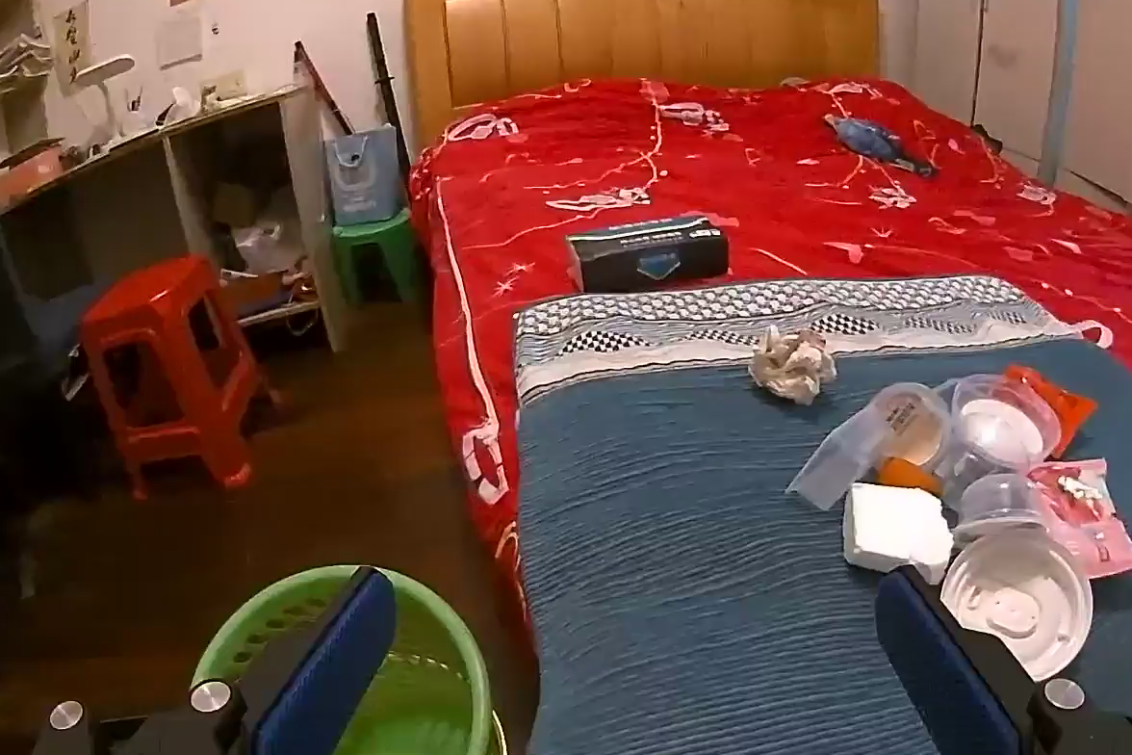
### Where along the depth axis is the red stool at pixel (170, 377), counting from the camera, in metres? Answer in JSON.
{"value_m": 0.964}

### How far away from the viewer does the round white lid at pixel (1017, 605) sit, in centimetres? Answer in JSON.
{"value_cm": 27.2}

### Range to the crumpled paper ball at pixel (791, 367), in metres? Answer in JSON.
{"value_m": 0.451}

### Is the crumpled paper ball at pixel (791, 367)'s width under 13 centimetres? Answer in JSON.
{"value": true}

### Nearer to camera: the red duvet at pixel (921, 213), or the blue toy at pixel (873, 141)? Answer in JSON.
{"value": "red duvet"}

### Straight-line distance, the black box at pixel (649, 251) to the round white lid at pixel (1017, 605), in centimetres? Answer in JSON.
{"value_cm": 50.7}

